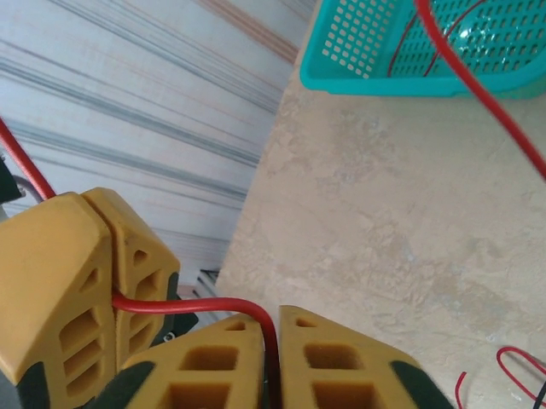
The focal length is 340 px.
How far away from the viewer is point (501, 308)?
295mm

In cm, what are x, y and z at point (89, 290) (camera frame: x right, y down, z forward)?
(-4.3, 2.1, 7.8)

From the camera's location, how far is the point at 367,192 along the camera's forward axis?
42.8cm

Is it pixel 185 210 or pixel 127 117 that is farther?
pixel 185 210

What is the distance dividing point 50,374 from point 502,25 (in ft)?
1.481

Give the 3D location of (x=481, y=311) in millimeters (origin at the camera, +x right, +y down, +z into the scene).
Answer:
(193, 100, 306)

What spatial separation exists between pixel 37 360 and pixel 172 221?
1.883 feet

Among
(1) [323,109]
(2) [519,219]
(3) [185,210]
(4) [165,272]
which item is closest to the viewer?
(4) [165,272]

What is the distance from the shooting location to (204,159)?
2.073 feet

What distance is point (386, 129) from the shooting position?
1.393 feet

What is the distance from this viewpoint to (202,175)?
2.096ft

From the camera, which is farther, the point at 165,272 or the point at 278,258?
the point at 278,258

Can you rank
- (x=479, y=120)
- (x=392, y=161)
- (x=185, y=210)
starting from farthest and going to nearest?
(x=185, y=210), (x=392, y=161), (x=479, y=120)

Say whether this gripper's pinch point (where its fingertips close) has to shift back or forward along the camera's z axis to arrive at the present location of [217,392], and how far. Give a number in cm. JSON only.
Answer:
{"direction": "back", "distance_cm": 3.6}

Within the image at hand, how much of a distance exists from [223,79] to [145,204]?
0.263 meters

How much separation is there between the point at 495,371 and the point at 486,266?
3.53 inches

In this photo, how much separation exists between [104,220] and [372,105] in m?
0.432

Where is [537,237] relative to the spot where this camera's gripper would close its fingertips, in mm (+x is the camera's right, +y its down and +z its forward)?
(228, -4, 192)

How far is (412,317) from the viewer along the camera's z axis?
35.2cm

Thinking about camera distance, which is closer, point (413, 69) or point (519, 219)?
point (519, 219)

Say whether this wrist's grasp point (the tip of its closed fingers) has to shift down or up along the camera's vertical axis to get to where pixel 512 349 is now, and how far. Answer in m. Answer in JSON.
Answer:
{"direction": "down", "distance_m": 0.091}

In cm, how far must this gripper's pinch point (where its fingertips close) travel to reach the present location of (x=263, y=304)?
45.6

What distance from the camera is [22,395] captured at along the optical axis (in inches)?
2.92

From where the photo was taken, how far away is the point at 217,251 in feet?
2.325

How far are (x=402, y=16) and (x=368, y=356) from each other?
0.484 metres

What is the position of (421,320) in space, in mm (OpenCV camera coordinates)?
(155, 122, 344)

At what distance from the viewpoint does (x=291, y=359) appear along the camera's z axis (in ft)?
0.216
